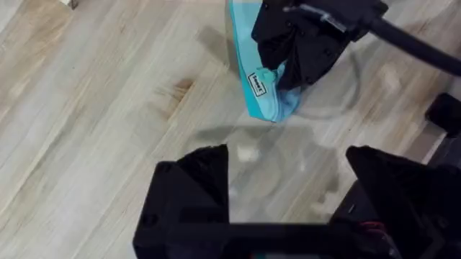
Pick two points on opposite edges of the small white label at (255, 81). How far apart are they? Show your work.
Physical span ~ 3.0 cm
Edges: (252, 74), (262, 94)
Span in the image = sqrt((262 - 252)**2 + (94 - 74)**2) = 22 px
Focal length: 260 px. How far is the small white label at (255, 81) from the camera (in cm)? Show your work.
Depth = focal length * physical span / span in the image = 260 * 3.0 / 22 = 35.5 cm
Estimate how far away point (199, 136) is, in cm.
40.7
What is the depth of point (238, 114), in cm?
40.6
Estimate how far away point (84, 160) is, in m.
0.416
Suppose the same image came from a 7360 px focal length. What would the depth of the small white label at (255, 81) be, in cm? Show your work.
Depth = focal length * physical span / span in the image = 7360 * 3.0 / 22 = 1003.6 cm
